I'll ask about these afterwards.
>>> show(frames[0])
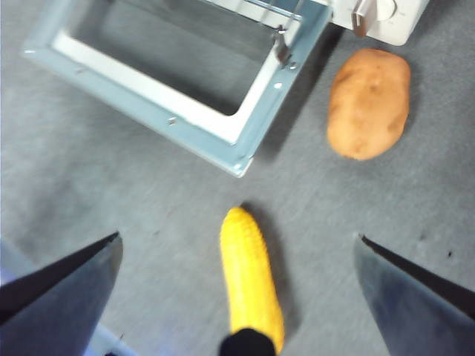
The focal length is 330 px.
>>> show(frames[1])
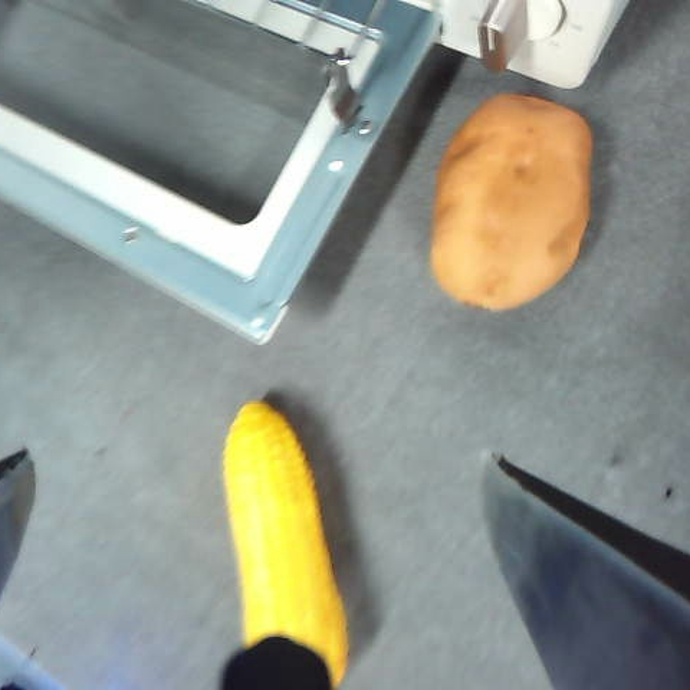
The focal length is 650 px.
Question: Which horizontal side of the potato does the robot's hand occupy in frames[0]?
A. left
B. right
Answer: A

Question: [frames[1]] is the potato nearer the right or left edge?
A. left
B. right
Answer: B

